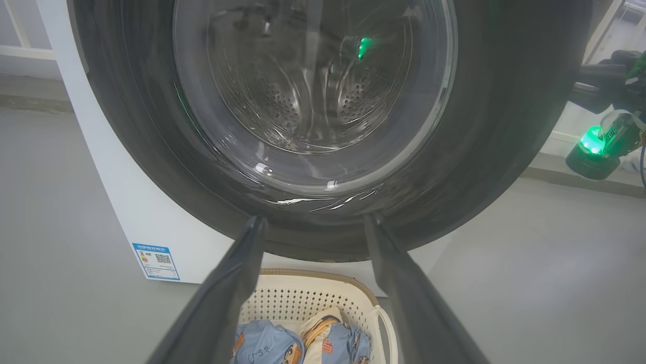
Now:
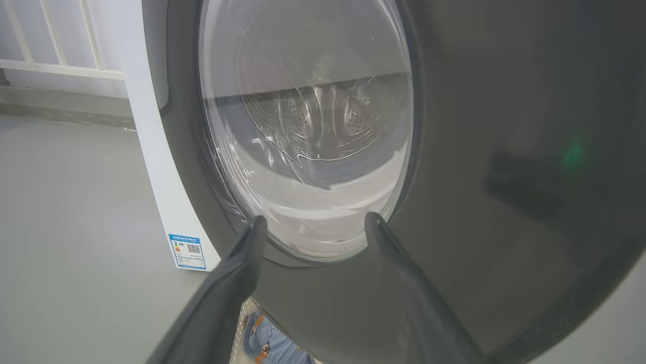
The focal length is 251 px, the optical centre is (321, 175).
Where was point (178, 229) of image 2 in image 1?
[144, 237]
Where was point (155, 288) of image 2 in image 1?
[121, 303]
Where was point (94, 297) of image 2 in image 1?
[51, 314]
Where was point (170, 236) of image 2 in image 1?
[135, 246]
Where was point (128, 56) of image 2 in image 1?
[56, 26]
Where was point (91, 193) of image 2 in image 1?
[54, 191]
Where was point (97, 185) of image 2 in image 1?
[62, 182]
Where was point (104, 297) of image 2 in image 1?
[62, 314]
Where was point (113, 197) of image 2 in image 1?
[79, 195]
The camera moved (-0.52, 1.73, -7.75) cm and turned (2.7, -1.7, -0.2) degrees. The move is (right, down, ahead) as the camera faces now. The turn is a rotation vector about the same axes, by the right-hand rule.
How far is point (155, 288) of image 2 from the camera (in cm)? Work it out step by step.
Same point in image 1: (121, 303)
Lens distortion: too large to triangulate
Estimated depth ≈ 55.8 cm
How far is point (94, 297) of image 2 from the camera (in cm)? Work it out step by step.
Same point in image 1: (51, 314)
Lens distortion: too large to triangulate
Estimated depth ≈ 51.9 cm
